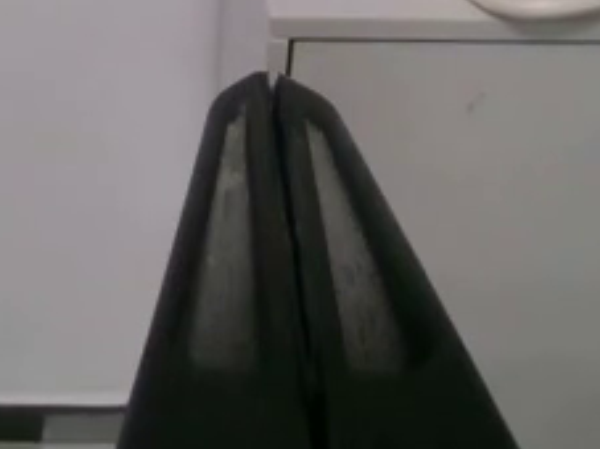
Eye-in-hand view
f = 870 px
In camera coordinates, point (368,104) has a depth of 30.0 cm.
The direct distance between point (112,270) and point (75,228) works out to 5.3 cm.
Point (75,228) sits 62.4 cm from the camera.
